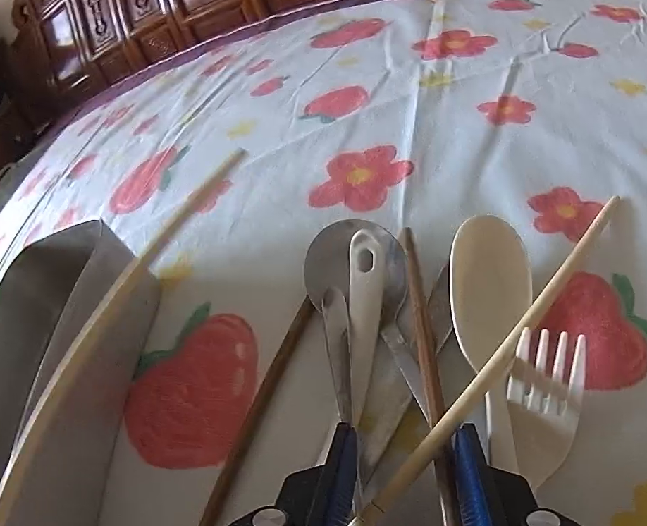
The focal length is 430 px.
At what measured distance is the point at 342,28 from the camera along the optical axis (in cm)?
42.7

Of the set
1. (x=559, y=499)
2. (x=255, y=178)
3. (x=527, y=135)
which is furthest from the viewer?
(x=255, y=178)

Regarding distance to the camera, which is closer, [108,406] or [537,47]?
[108,406]

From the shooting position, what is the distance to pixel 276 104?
0.34m

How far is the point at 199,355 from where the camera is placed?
0.635 feet

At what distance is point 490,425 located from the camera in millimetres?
115

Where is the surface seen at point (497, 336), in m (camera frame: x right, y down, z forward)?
(0.057, 0.024, 0.134)

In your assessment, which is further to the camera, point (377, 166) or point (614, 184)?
point (377, 166)

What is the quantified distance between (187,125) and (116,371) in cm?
26.5

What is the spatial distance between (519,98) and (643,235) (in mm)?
128

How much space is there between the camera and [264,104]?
34.8 centimetres

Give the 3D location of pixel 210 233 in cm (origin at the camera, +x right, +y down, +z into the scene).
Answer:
(-6.7, -1.9, 25.1)

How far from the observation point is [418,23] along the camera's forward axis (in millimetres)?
373

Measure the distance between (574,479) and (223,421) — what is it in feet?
0.44

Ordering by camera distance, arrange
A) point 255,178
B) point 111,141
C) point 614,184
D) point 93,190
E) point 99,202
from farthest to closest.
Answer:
point 111,141 > point 93,190 > point 99,202 > point 255,178 > point 614,184

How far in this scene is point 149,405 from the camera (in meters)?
0.19

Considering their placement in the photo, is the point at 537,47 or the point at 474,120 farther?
the point at 537,47

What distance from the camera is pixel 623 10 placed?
302 mm

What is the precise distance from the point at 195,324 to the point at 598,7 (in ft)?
1.47

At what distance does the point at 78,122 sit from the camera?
0.68 meters

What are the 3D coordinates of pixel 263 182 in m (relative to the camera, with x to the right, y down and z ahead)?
(-0.037, -0.050, 0.264)

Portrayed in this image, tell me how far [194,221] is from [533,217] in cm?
19.6

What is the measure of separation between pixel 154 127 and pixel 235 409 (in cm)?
36.4
